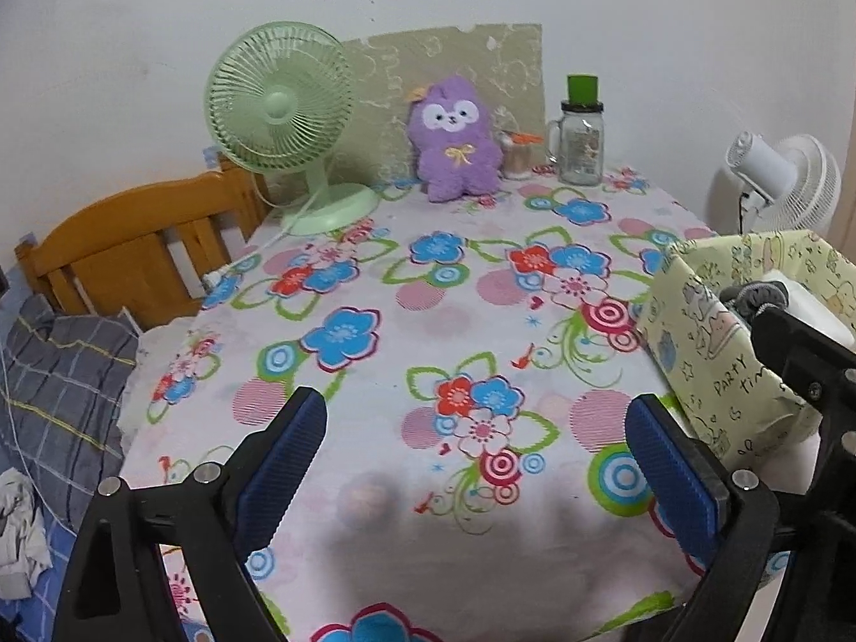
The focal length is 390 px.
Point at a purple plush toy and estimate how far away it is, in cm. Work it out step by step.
Pixel: (449, 123)
Edges: (417, 148), (490, 129)
Size in pixels = √((490 - 417)² + (148 - 129)²) = 75 px
Real size ≈ 12.2 cm
Distance from the camera = focal length × real size / size in pixels = 390 × 12.2 / 75 = 63.4 cm
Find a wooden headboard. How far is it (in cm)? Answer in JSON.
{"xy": [147, 278], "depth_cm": 69.3}
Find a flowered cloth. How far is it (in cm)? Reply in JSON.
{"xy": [474, 506], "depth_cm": 21.9}
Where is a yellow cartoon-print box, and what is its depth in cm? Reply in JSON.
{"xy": [740, 409], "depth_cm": 18.1}
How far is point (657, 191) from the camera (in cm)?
60.4
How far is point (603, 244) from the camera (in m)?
0.466
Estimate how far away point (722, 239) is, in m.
0.271
